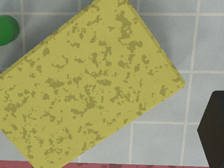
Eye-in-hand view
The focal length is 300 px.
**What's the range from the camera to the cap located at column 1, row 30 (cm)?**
16.1 cm.

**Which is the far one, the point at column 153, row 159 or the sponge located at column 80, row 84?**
The point at column 153, row 159.

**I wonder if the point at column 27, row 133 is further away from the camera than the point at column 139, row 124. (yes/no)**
No.

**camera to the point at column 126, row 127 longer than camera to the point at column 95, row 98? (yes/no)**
Yes.

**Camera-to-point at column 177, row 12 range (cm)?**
17.8 cm.

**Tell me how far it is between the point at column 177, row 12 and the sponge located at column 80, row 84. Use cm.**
7.2 cm.

